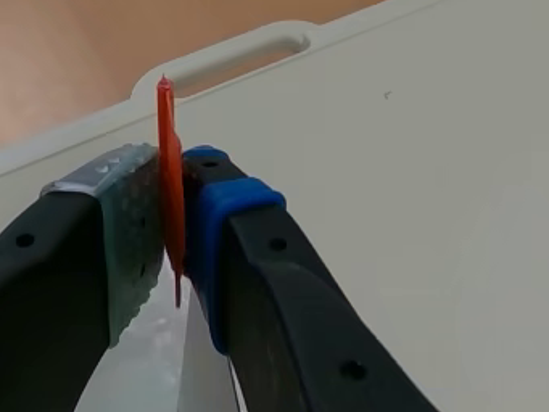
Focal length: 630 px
**Estimate how far from the lens the spot at [269, 127] is. Answer in a sentence.**
The estimated depth of the spot at [269, 127] from the camera is 38.0 centimeters.

**What distance is the spot at [412, 200] from the camera at? Answer in a sentence.**
Along the camera's viewing axis, the spot at [412, 200] is 35.6 centimeters out.

**Let me know the depth of the spot at [298, 247]. Answer in a sentence.**
Measured from the camera, the spot at [298, 247] is 9.3 centimeters away.

**Say which is nearer to the lens: the spot at [511, 332] or the spot at [136, 132]. Answer in a sentence.**
For the spot at [511, 332] versus the spot at [136, 132], closer to the camera is the spot at [511, 332].

**Depth of the spot at [445, 193] from the viewer? Answer in a sentence.**
The spot at [445, 193] lies at roughly 35.8 centimeters from the camera.

**From the camera's point of view, is the spot at [317, 161] more than 60 centimeters away?**
no

